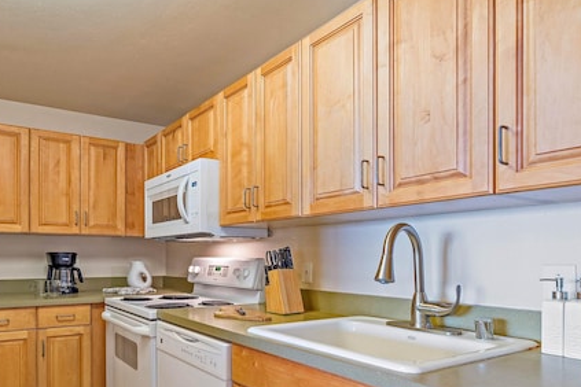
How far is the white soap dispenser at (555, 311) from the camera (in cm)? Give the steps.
Edges: (557, 275), (554, 356)
True size ≈ 22.4 cm
Size in the image = √((557 - 554)² + (356 - 275)²) = 81 px
Focal length ≈ 440 px
Distance from the camera = focal length × true size / size in the image = 440 × 22.4 / 81 = 121.7 cm
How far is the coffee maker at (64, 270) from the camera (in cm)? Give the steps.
Edges: (64, 251), (64, 294)
True size ≈ 31.1 cm
Size in the image = 294 - 251 = 43 px
Distance from the camera = focal length × true size / size in the image = 440 × 31.1 / 43 = 318.2 cm
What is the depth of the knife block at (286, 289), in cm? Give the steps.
Edges: (284, 268), (284, 315)
True size ≈ 21.7 cm
Size in the image = 315 - 268 = 47 px
Distance from the camera = focal length × true size / size in the image = 440 × 21.7 / 47 = 203.1 cm
